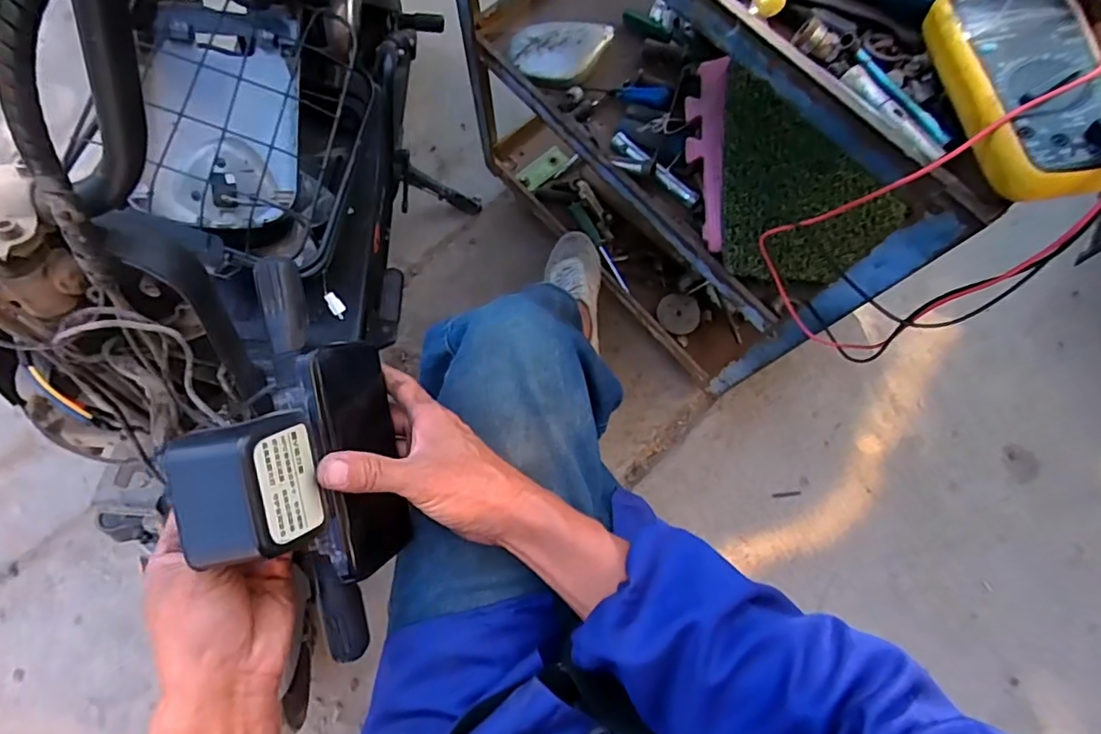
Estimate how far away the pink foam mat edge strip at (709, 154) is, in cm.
70.9
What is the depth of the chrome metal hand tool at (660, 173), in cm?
73.7
